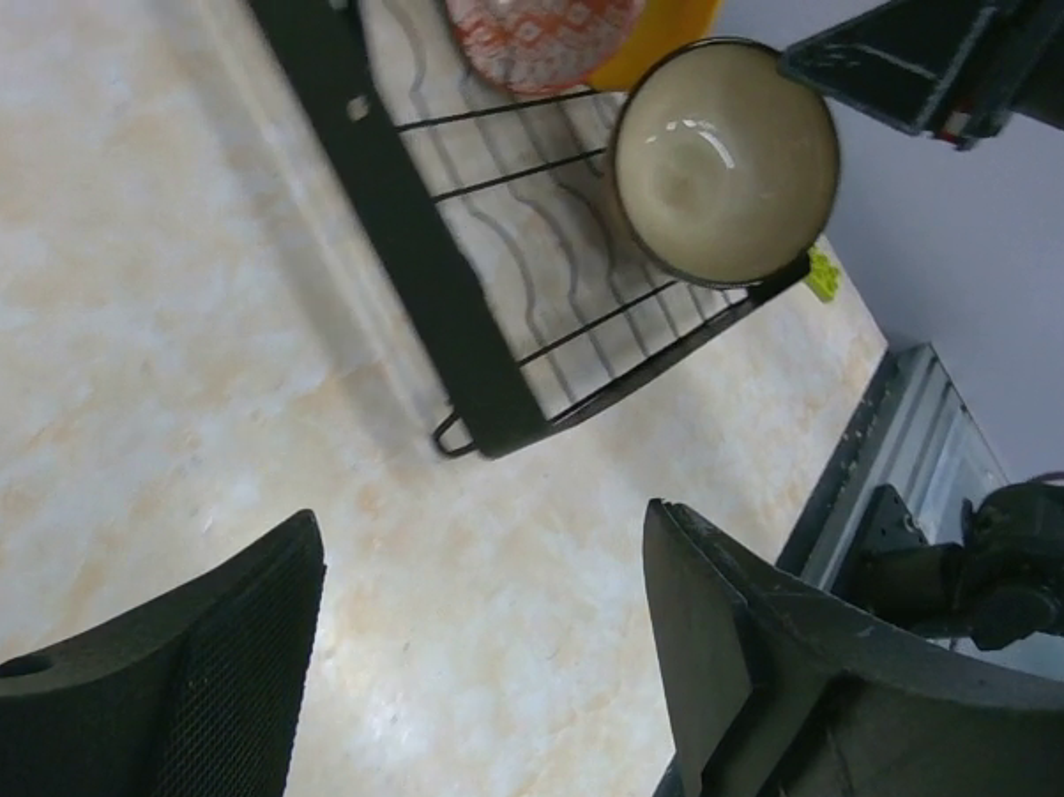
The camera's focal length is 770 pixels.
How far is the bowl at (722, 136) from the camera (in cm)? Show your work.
Physical span ~ 12.2 cm
Edge pixels: (641, 82), (807, 248)
Span in the image = sqrt((807 - 641)**2 + (248 - 82)**2) = 235 px
Depth = focal length * physical span / span in the image = 770 * 12.2 / 235 = 40.0 cm
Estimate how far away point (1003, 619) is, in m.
0.444
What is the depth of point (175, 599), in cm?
9.8
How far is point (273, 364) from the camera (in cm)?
31.9
